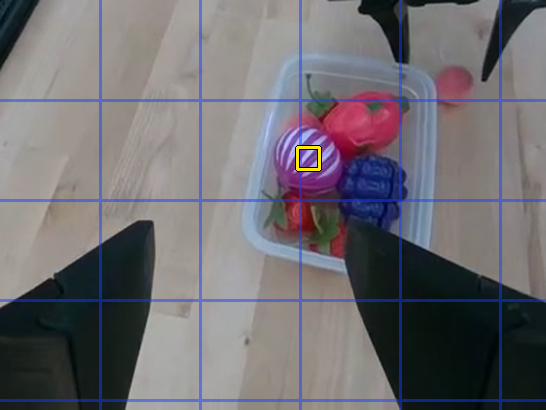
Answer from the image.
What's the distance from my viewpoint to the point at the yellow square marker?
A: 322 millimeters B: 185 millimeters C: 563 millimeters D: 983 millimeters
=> A
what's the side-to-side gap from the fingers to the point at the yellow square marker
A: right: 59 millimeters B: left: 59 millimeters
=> A
